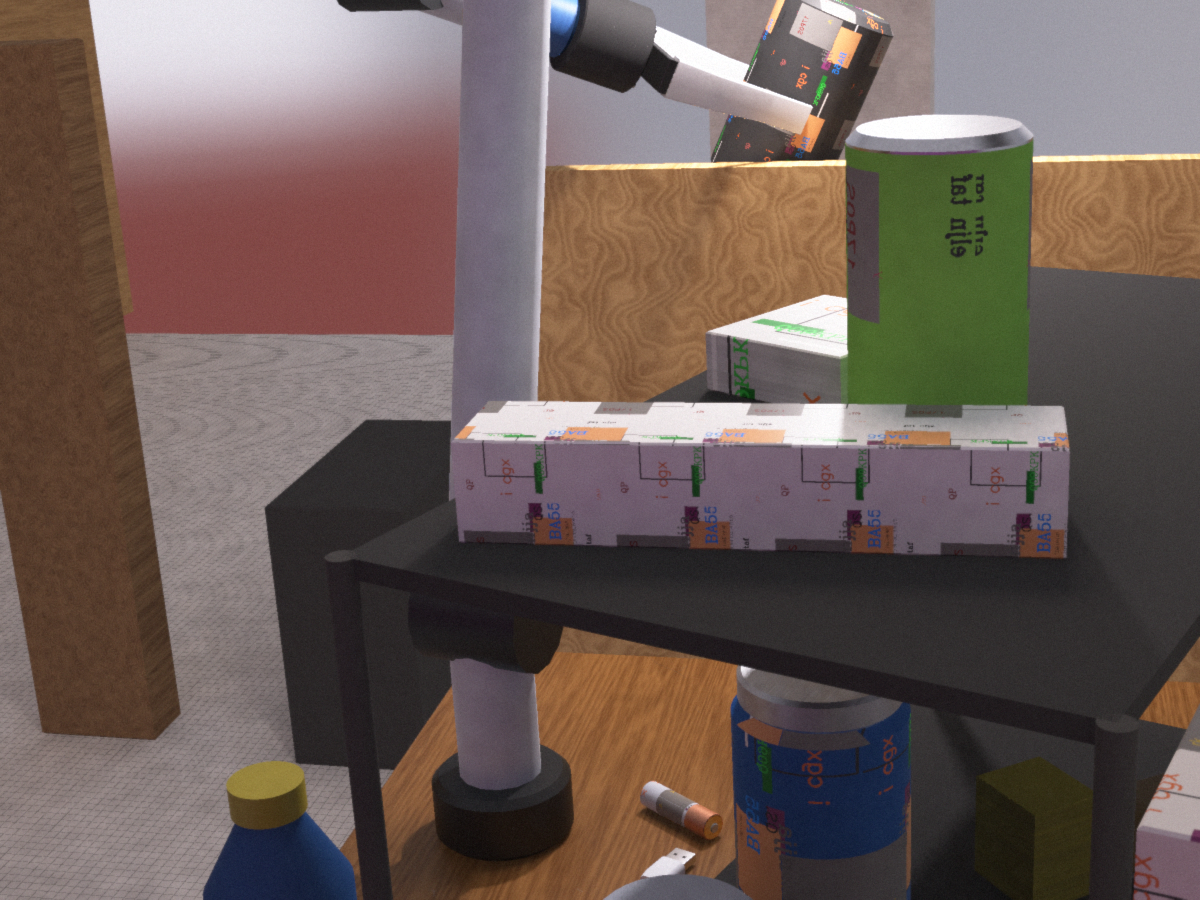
Question: How far is the box near (767, 477) away from the block near (1033, 831)? Tell me briefly.
Answer: Somewhere around 32.2 cm.

Question: Find the distance between the block near (1033, 831) and the camera. Answer in a sentence.
Answer: Its depth is about 79.4 cm.

Question: Estimate the distance from the camera to the box near (767, 477). Tell me briefly.
Answer: About 56.0 cm from the camera.

